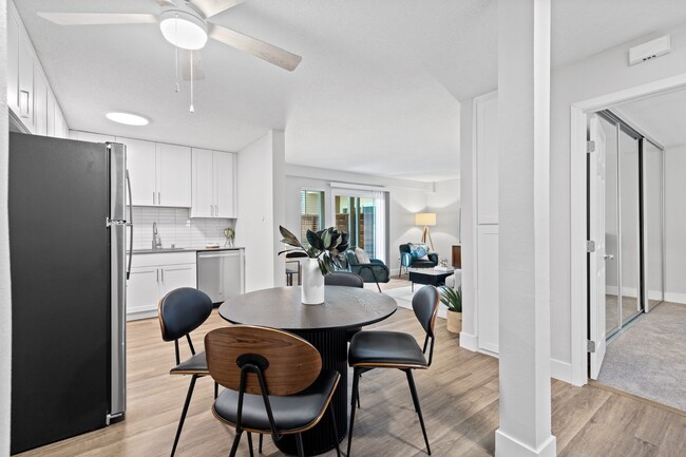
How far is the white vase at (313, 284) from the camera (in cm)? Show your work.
Edge pixels: (312, 258), (312, 305)
Physical size ≈ 27.5 cm
Size in pixels = 305 − 258 = 47 px
Focal length ≈ 320 px
Distance = focal length × physical size ÷ size in pixels = 320 × 27.5 ÷ 47 = 187.2 cm
